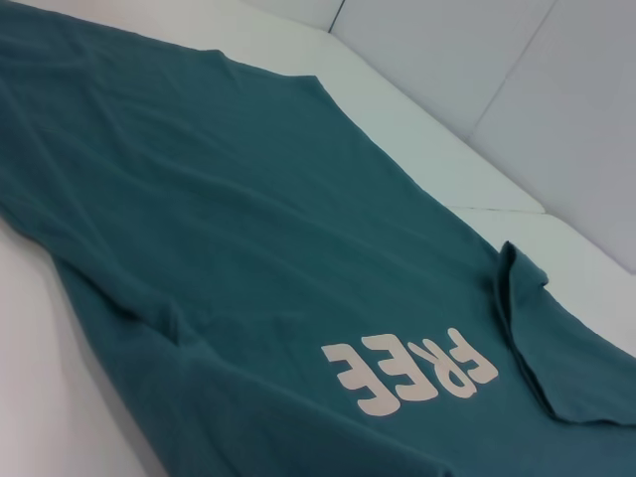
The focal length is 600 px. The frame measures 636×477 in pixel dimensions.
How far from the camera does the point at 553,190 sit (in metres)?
0.905

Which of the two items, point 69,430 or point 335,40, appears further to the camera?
point 335,40

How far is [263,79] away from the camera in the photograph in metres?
0.745

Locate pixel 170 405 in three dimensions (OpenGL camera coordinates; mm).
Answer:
(-60, -70, -260)

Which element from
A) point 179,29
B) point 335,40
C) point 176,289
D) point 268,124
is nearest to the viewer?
point 176,289

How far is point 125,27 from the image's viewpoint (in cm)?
67.5

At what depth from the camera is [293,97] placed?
2.443 feet

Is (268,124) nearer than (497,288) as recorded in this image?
No

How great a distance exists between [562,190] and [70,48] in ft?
2.252

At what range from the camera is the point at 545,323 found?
0.536 m

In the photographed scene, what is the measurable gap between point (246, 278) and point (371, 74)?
78.2cm

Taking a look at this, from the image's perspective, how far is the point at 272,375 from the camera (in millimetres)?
321

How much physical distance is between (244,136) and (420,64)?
59.2 cm

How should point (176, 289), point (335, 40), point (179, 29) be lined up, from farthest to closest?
point (335, 40) → point (179, 29) → point (176, 289)

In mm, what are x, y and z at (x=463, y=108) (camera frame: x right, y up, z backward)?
(252, 222, -1009)

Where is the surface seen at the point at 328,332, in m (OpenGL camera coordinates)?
(0.010, -0.056, -0.378)

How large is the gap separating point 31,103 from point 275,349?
25.8 centimetres

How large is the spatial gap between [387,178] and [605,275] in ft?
1.047

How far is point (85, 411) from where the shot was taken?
25.6 centimetres

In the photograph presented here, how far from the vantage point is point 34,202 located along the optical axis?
0.342 meters

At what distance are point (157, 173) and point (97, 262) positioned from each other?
0.434 feet

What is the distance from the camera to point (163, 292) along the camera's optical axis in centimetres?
33.4

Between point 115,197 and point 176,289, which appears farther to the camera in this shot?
point 115,197
